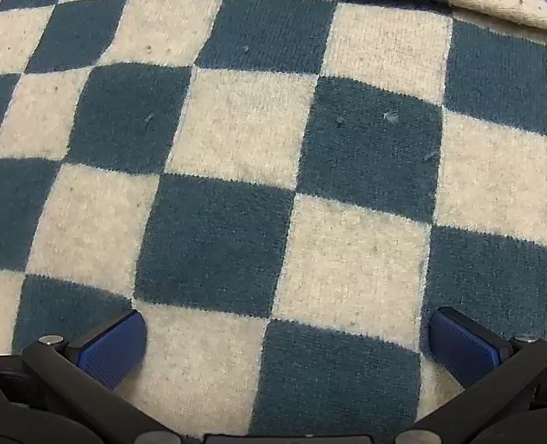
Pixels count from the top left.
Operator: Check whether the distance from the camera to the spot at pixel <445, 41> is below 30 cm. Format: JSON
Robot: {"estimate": true}
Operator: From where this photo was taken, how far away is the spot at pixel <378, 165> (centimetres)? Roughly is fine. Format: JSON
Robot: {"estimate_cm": 16}
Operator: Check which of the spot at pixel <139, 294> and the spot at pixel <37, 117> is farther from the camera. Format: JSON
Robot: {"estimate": "spot at pixel <37, 117>"}
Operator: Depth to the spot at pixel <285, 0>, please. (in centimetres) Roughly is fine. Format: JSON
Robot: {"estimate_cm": 18}
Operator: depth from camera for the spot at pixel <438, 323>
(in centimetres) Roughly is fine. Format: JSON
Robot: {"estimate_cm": 12}
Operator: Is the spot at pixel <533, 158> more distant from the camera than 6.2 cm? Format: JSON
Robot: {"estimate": true}
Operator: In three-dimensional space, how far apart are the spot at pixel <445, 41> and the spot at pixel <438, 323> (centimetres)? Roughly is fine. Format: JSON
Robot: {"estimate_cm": 12}
